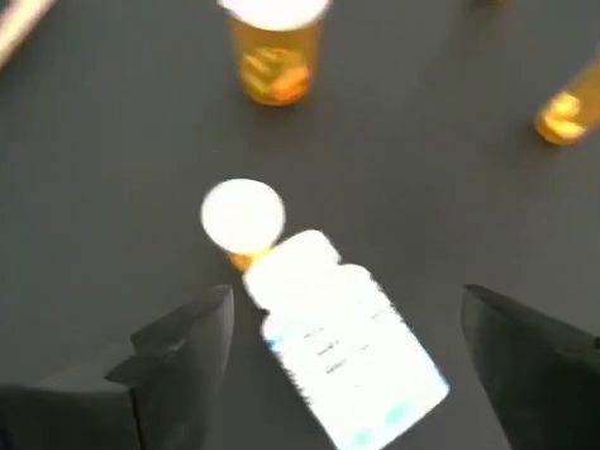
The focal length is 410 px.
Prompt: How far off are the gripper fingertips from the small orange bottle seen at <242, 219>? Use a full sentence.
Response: The distance separating the small orange bottle seen at <242, 219> from the fingertips is 55 millimeters.

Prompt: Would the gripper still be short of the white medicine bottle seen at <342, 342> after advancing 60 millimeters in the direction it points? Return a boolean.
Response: False

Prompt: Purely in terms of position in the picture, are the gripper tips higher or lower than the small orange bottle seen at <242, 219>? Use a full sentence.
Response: In the picture, the gripper tips appear lower than the small orange bottle seen at <242, 219>.

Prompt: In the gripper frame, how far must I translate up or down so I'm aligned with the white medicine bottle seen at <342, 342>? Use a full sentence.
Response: Seen from the wrist camera, the white medicine bottle seen at <342, 342> sits off the gripper axis vertically, at 36 millimeters down.

